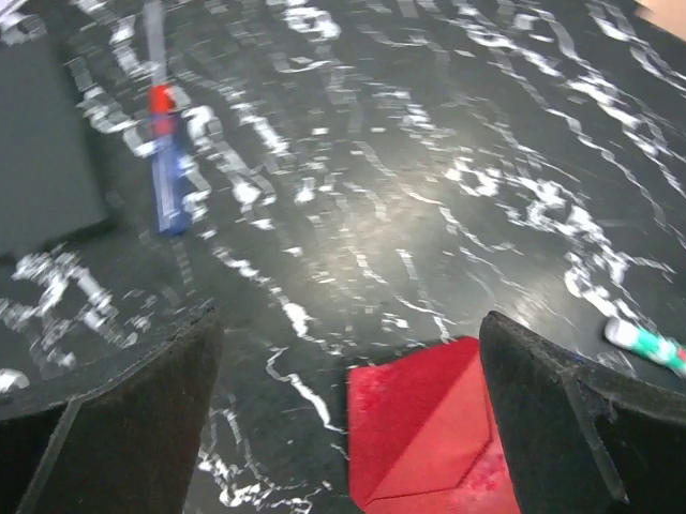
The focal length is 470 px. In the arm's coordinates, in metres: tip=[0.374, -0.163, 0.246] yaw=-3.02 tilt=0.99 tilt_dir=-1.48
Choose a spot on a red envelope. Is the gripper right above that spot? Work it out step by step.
Red envelope: at (427, 455)
Where the gripper would land: (342, 315)
Offset right in the picture ≈ 0.067 m
Offset up in the picture ≈ -0.111 m
Picture right, in the arm's axes = (cos(yaw), sin(yaw)) = (cos(-3.02), sin(-3.02)) = (-0.993, -0.121)
Picture up, in the arm's axes = (-sin(yaw), cos(yaw)) = (0.121, -0.993)
Move = offset right × picture right + offset up × picture up = 0.067 × (-0.993, -0.121) + (-0.111) × (0.121, -0.993) = (-0.080, 0.102) m
Goal = tip + move = (0.374, -0.163) + (-0.080, 0.102) = (0.294, -0.061) m
Distance to move = √((-0.080)² + 0.102²) = 0.130 m
Lined up (within 0.02 m)? 0.130 ≥ 0.02, so no
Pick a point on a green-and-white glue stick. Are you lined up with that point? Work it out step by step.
Green-and-white glue stick: at (657, 348)
Where the gripper would land: (342, 315)
Offset right in the picture ≈ 0.248 m
Offset up in the picture ≈ -0.027 m
Picture right, in the arm's axes = (cos(yaw), sin(yaw)) = (cos(-3.02), sin(-3.02)) = (-0.993, -0.121)
Picture up, in the arm's axes = (-sin(yaw), cos(yaw)) = (0.121, -0.993)
Move = offset right × picture right + offset up × picture up = 0.248 × (-0.993, -0.121) + (-0.027) × (0.121, -0.993) = (-0.250, -0.003) m
Goal = tip + move = (0.374, -0.163) + (-0.250, -0.003) = (0.124, -0.166) m
Distance to move = √((-0.250)² + (-0.003)²) = 0.250 m
Lined up (within 0.02 m)? 0.250 ≥ 0.02, so no
